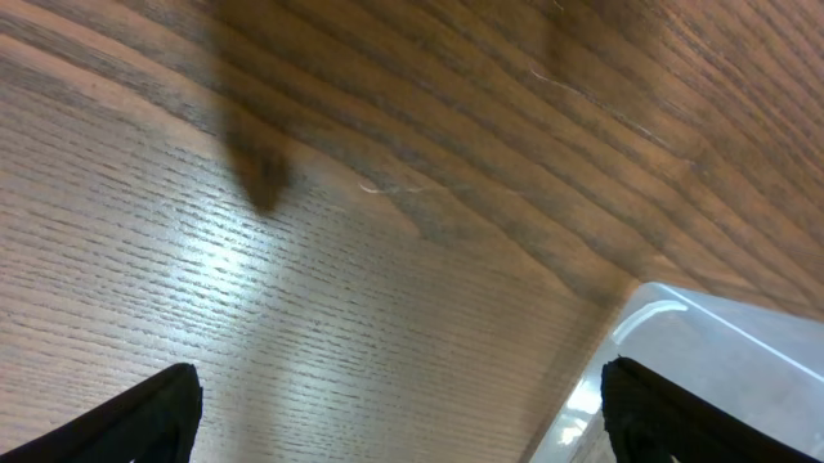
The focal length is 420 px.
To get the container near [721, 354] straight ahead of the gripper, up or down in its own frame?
down

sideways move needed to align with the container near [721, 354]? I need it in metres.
right 0.165 m

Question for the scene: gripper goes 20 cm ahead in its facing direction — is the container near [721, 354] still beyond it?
nope

